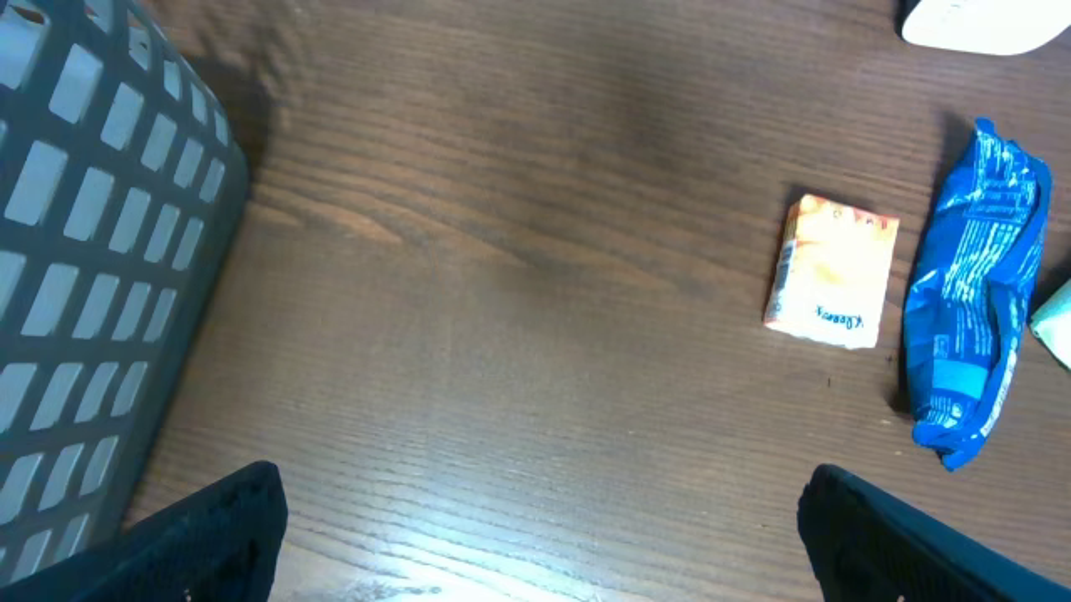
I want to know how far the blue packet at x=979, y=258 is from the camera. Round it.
12 inches
